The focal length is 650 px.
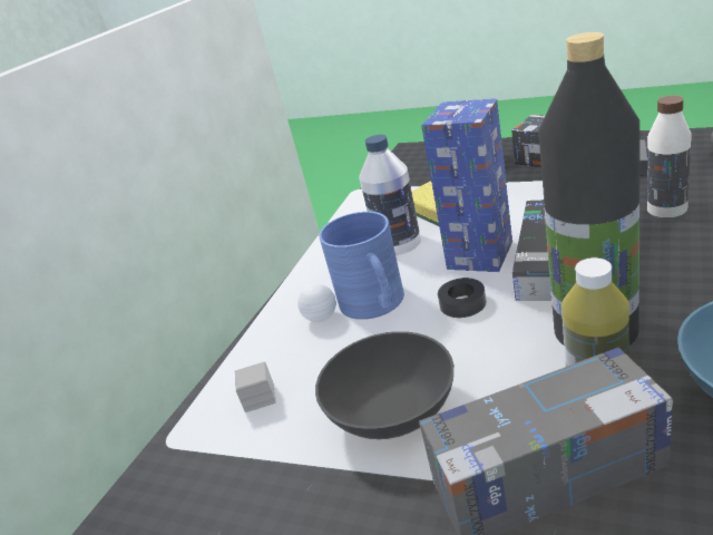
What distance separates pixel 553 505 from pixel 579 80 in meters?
0.351

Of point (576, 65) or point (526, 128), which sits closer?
point (576, 65)

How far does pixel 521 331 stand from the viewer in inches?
28.15

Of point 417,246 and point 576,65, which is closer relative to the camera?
point 576,65

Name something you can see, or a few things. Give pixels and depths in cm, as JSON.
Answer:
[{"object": "bottle", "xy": [668, 159], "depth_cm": 80.4}, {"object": "cube", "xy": [254, 387], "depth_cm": 69.0}, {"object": "box", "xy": [547, 443], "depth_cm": 47.9}]

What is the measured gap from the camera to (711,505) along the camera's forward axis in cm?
48.8

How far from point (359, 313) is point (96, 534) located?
0.362m

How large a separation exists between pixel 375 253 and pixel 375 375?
149 mm

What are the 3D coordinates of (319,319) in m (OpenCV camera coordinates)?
(-0.046, 0.064, 0.801)

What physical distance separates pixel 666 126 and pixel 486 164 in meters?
0.246

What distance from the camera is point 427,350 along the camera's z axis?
26.46 inches

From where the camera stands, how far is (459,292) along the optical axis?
31.31 inches

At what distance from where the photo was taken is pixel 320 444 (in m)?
0.640

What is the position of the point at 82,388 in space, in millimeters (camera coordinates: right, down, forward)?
(-384, 170, 931)

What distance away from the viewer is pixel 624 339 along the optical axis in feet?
1.871

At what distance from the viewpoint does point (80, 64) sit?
911 millimetres

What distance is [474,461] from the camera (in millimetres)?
480

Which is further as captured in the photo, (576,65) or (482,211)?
(482,211)
